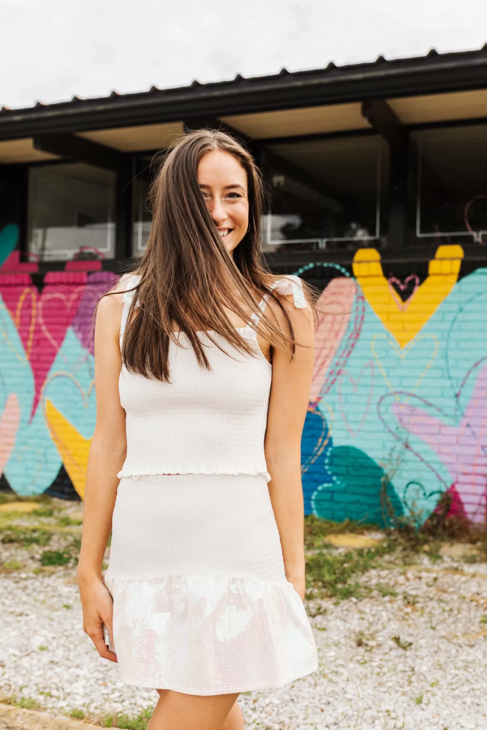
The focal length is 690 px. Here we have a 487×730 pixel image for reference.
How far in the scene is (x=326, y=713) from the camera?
3.05m

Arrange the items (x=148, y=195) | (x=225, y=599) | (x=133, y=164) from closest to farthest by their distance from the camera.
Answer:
(x=225, y=599)
(x=148, y=195)
(x=133, y=164)

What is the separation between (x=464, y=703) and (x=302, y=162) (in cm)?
478

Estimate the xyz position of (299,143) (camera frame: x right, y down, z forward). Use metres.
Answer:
(0.52, -2.07, 6.42)

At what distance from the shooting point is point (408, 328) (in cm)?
601

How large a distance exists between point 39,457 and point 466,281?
15.8 feet

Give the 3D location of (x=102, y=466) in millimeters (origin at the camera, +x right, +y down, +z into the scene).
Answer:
(-318, 230, 1556)

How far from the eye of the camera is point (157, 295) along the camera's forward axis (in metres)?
1.52

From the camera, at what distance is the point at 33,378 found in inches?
298

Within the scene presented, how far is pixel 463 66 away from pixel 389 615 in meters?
3.68

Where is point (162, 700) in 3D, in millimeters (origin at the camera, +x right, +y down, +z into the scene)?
(-166, 689, 1410)

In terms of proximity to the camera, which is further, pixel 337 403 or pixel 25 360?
pixel 25 360

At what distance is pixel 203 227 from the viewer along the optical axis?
4.96ft

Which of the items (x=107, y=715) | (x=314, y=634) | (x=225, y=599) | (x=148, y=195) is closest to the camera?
(x=225, y=599)

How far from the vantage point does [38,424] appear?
7.57 meters

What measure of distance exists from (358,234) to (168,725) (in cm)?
536

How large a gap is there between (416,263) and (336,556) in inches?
100

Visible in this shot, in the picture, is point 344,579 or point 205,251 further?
point 344,579

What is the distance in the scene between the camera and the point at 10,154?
7.35 meters

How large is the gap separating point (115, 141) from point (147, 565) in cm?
605

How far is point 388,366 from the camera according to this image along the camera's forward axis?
6.09 meters

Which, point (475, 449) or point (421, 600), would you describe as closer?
point (421, 600)

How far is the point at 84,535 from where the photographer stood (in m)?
1.55
